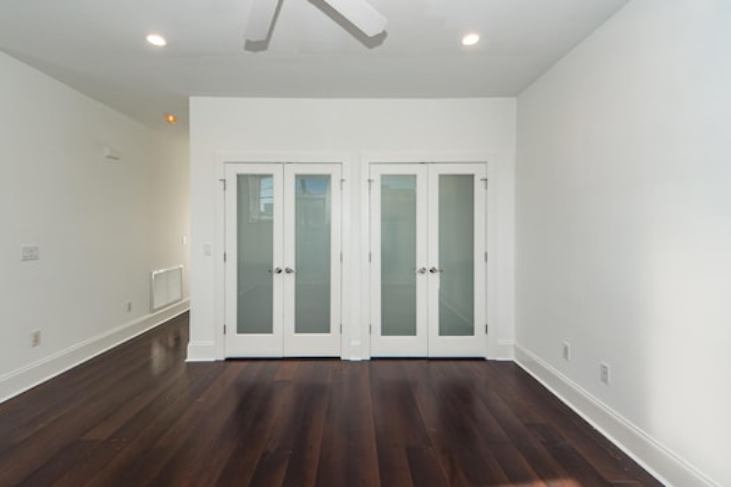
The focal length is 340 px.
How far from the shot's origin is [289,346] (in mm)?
3683

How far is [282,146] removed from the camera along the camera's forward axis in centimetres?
361

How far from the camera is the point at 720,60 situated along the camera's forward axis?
162 cm

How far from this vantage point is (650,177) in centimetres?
201

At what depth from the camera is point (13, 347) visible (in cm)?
283

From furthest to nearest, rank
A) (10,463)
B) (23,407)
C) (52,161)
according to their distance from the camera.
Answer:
(52,161), (23,407), (10,463)

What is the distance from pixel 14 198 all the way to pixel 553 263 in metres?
4.65

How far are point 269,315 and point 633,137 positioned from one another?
3.42 m

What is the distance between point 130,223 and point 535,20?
4797mm

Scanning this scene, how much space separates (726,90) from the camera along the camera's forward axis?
160cm

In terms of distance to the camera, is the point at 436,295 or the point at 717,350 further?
the point at 436,295

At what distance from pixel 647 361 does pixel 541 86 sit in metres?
2.39

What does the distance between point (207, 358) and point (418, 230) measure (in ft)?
8.53

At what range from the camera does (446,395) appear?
9.62 feet

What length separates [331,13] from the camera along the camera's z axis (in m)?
2.15

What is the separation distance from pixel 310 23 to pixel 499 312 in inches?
127

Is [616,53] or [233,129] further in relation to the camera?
[233,129]

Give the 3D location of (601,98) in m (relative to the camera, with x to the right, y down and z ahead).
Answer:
(1.64, -1.02, 2.39)

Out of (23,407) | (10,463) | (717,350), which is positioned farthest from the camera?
(23,407)

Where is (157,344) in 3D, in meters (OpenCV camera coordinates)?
(-2.50, 1.20, 4.07)

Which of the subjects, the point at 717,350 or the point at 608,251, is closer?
the point at 717,350

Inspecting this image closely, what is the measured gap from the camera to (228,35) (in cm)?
240

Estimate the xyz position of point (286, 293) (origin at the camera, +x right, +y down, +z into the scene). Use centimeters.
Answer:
(-86, 52, 367)
